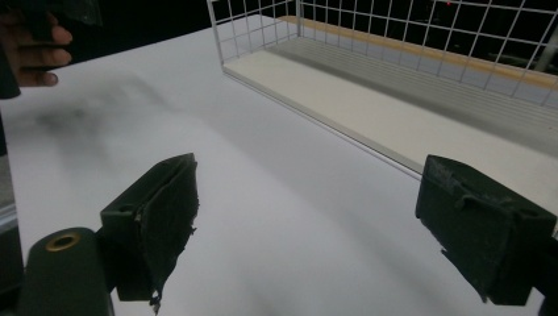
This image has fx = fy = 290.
> distance camera the spot at (315, 104)
In cm, please.
31.2 centimetres
> Range to the spot at (132, 75), in cm?
44.4 centimetres
> please estimate depth for the spot at (270, 109)
In cm, please.
33.7 centimetres
